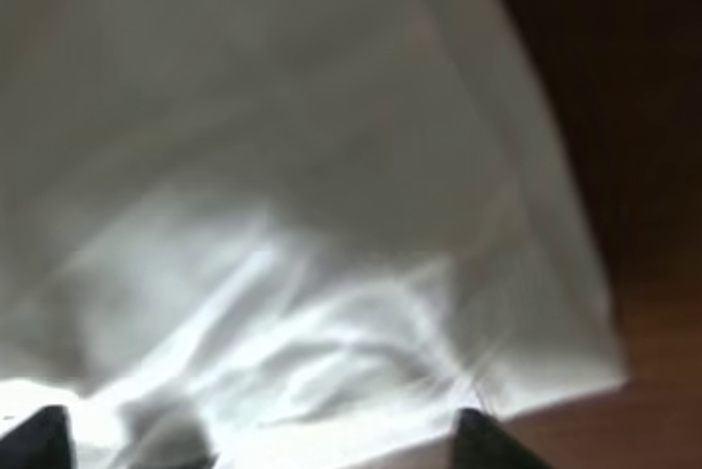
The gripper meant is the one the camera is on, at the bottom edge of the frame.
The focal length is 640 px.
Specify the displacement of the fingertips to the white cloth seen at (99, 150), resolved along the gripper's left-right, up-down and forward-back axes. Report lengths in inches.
Left 1.1 inches, up 1.5 inches, forward 1.1 inches
